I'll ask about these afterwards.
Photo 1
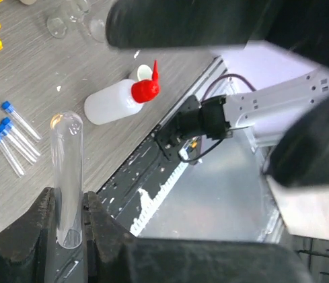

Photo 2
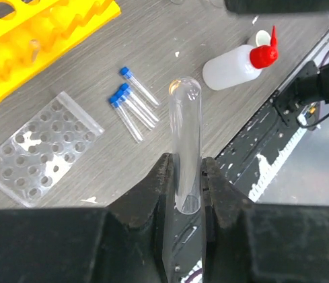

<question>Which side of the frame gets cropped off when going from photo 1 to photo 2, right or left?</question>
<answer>Right</answer>
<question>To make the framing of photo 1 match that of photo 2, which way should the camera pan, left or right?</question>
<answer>Left</answer>
